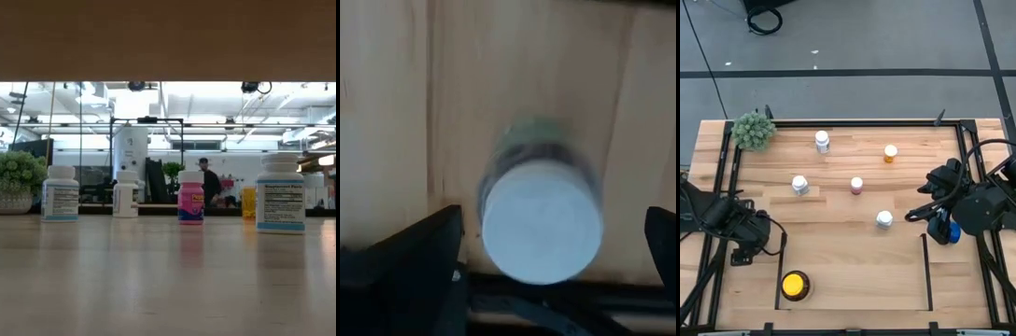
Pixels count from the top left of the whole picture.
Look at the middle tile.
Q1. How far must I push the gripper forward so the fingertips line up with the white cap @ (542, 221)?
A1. 13mm.

